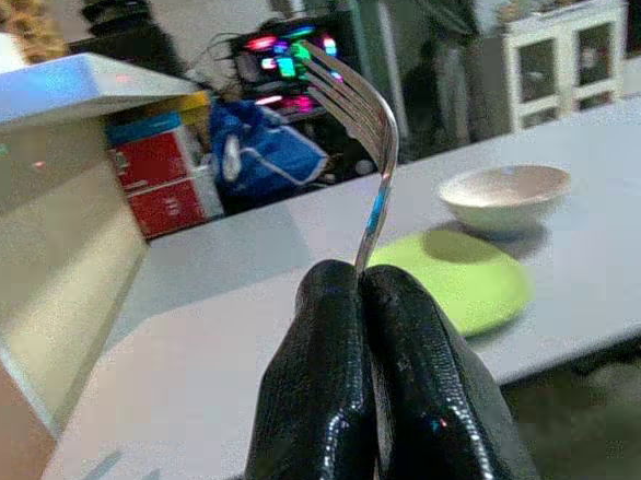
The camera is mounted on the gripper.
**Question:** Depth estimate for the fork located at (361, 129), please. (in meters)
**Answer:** 0.116

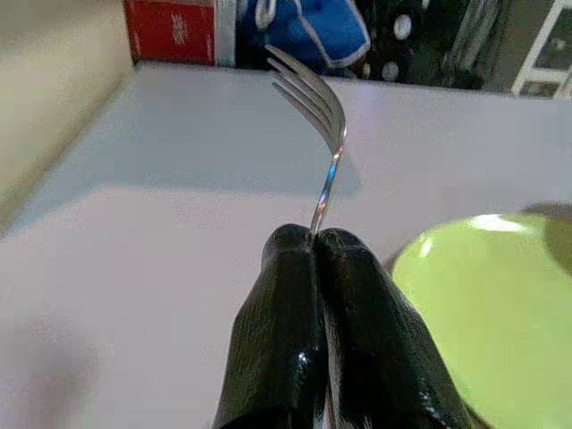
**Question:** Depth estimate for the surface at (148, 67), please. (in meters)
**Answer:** 0.582

